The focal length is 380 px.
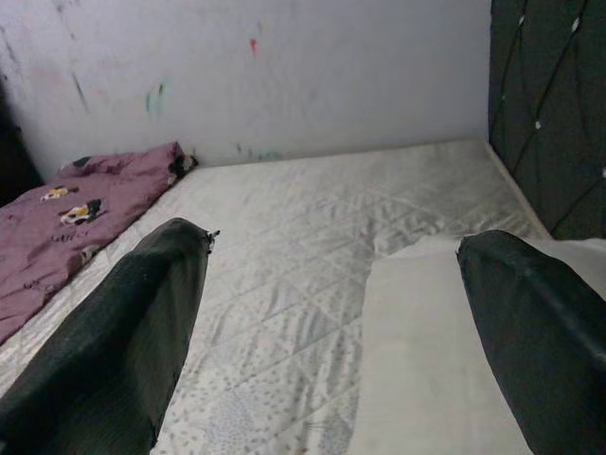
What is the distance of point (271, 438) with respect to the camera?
1.550ft

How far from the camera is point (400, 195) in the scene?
3.127ft

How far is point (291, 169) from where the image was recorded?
1250 mm

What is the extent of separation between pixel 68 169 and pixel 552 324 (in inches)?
68.91

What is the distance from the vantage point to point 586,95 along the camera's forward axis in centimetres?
53.9

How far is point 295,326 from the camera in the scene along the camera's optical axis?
63.3cm

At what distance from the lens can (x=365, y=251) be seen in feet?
2.561

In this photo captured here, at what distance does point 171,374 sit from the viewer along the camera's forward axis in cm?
7.7

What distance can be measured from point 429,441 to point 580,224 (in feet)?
1.559

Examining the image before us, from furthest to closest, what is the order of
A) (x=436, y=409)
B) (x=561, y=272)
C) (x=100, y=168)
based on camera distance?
(x=100, y=168), (x=436, y=409), (x=561, y=272)

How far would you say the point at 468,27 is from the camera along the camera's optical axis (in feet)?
3.366

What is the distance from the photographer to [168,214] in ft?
3.655

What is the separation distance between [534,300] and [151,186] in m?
1.318

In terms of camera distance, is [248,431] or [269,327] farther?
[269,327]

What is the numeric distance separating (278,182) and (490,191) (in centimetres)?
58.2

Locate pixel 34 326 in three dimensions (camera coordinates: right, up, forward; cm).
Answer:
(-53.8, -20.2, 76.7)

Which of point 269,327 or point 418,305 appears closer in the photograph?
point 418,305

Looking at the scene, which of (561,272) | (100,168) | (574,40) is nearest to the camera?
(561,272)

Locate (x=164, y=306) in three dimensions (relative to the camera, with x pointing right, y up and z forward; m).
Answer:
(-0.026, -0.015, 0.071)

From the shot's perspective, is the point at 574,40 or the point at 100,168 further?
the point at 100,168

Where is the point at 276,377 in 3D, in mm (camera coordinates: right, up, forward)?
(-40, -218, 550)

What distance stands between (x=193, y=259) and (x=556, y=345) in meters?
0.072

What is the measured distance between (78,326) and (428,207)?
2.906 feet
